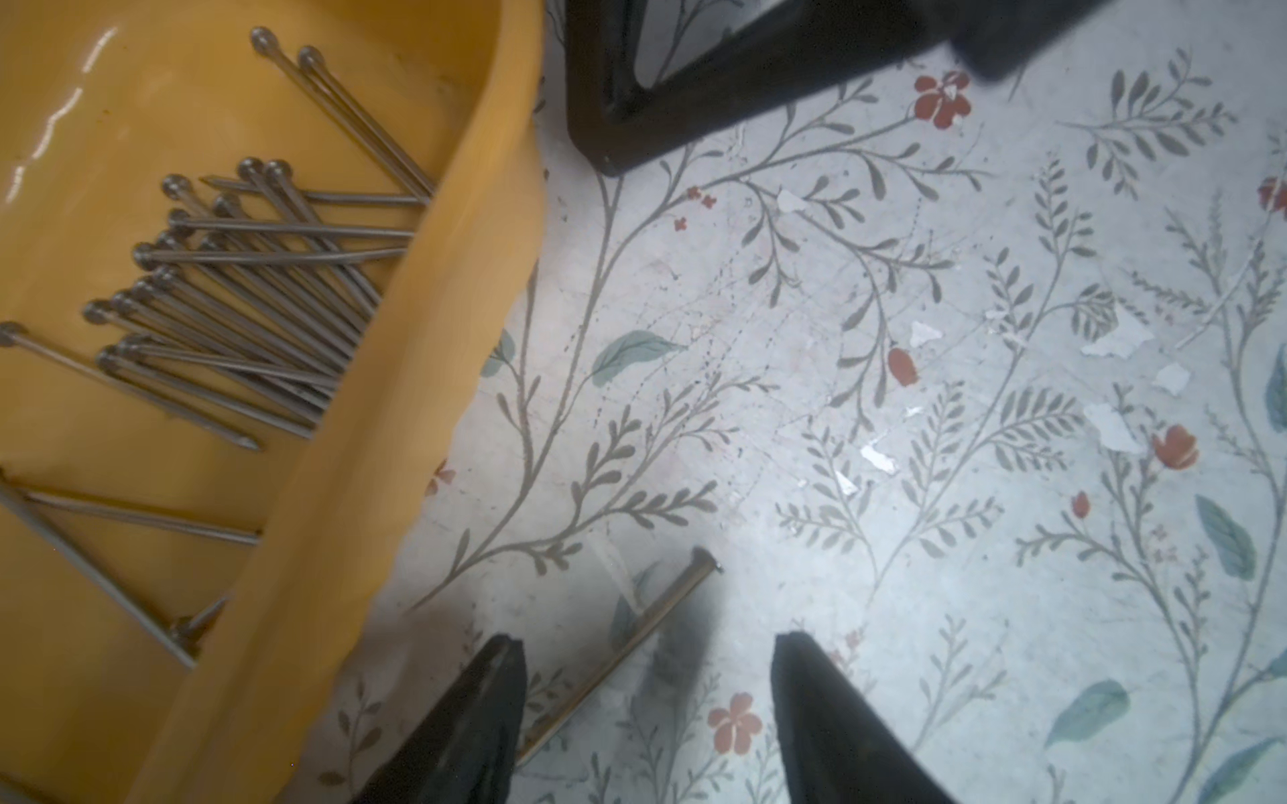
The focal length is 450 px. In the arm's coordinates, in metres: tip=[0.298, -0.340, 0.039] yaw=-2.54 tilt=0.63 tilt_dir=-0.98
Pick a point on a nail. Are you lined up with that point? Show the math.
Nail: at (127, 601)
Spot straight below the gripper: (642, 621)
Offset right in the picture ≈ -0.129 m
Offset up in the picture ≈ 0.006 m
Picture right, in the arm's axes = (cos(yaw), sin(yaw)) = (cos(-2.54), sin(-2.54)) = (-0.824, -0.566)
Picture up, in the arm's axes = (-sin(yaw), cos(yaw)) = (0.566, -0.824)
Move = offset right × picture right + offset up × picture up = -0.129 × (-0.824, -0.566) + 0.006 × (0.566, -0.824) = (0.110, 0.068) m
New position = tip + move = (0.298, -0.340) + (0.110, 0.068) = (0.408, -0.272) m
Length of the move = √(0.110² + 0.068²) = 0.129 m
Lined up (within 0.02 m)? 0.129 ≥ 0.02, so no
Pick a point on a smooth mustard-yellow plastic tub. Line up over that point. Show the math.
Smooth mustard-yellow plastic tub: at (141, 93)
Spot straight below the gripper: (642, 621)
Offset right in the picture ≈ -0.143 m
Offset up in the picture ≈ 0.137 m
Picture right, in the arm's axes = (cos(yaw), sin(yaw)) = (cos(-2.54), sin(-2.54)) = (-0.824, -0.566)
Picture up, in the arm's axes = (-sin(yaw), cos(yaw)) = (0.566, -0.824)
Move = offset right × picture right + offset up × picture up = -0.143 × (-0.824, -0.566) + 0.137 × (0.566, -0.824) = (0.195, -0.032) m
New position = tip + move = (0.298, -0.340) + (0.195, -0.032) = (0.493, -0.372) m
Length of the move = √(0.195² + (-0.032)²) = 0.198 m
Lined up already (within 0.02 m)? 0.198 ≥ 0.02, so no
